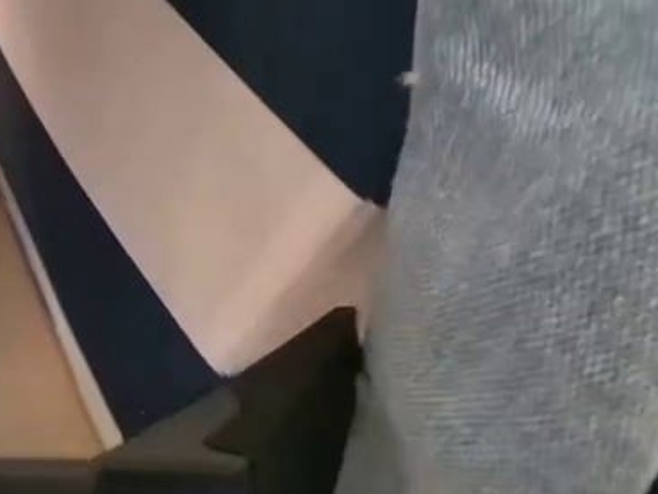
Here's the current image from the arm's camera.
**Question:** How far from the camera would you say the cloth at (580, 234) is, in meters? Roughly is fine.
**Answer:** Maybe 0.06m.

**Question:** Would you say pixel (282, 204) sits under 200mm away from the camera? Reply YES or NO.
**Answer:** YES.

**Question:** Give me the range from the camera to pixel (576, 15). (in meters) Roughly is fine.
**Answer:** Depth: 0.06m.

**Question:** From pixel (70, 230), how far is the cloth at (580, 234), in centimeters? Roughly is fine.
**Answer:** My estimate is 15cm.

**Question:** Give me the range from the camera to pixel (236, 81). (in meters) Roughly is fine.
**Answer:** Close to 0.11m.

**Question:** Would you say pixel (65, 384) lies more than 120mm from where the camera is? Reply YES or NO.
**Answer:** YES.

